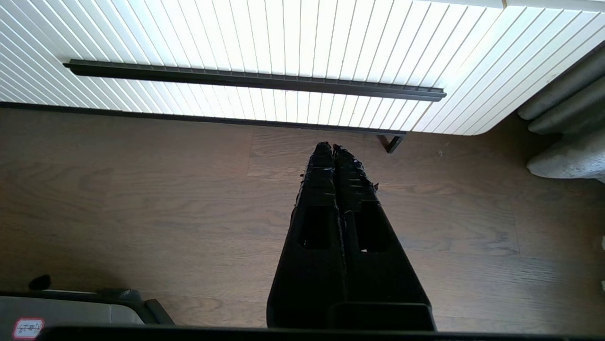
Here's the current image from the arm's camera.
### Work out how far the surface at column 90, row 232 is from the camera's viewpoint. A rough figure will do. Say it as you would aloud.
Sixty-five centimetres

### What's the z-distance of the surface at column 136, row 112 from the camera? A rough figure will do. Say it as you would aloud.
Sixty-six centimetres

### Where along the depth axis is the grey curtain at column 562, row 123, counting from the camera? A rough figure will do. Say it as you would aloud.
Seventy-one centimetres

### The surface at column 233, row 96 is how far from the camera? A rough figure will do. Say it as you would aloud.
Fifty-five centimetres

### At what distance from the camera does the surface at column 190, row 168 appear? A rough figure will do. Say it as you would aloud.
Seventy-one centimetres

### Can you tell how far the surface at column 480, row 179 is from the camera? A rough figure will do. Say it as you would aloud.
Seventy-two centimetres

